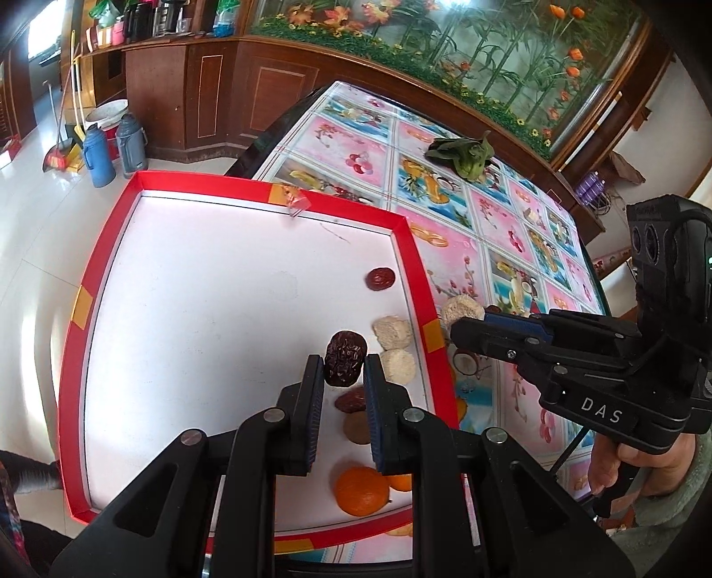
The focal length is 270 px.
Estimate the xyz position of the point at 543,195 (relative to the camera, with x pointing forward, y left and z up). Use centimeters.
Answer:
(56.8, -54.9, 26.2)

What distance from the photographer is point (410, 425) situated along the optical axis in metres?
0.072

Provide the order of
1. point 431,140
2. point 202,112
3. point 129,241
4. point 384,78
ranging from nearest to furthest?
point 129,241 < point 431,140 < point 384,78 < point 202,112

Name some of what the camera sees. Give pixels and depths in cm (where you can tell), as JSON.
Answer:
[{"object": "white floor", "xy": [37, 304]}, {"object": "reddish-brown date", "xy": [351, 400], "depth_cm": 16.8}, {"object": "flat dark red dried date", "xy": [381, 278], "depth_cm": 22.7}, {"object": "dark wrinkled dried date", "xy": [345, 363], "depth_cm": 11.7}]

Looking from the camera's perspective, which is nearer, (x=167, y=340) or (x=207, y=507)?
(x=207, y=507)

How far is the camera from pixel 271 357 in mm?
174

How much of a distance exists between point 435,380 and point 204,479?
185 mm

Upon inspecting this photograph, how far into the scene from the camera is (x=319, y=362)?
0.372 ft

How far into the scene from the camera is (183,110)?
38.28 inches

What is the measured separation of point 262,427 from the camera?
0.237ft

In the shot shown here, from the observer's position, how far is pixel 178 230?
0.619 feet

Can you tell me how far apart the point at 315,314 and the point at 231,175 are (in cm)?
19.4

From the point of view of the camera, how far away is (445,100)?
3.227 feet

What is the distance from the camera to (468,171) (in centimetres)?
41.7

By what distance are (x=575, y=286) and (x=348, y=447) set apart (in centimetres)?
56.6

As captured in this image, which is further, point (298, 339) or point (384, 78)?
point (384, 78)

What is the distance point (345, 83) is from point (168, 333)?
64.1cm

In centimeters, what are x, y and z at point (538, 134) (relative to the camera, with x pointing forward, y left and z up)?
(103.4, -108.1, 86.9)
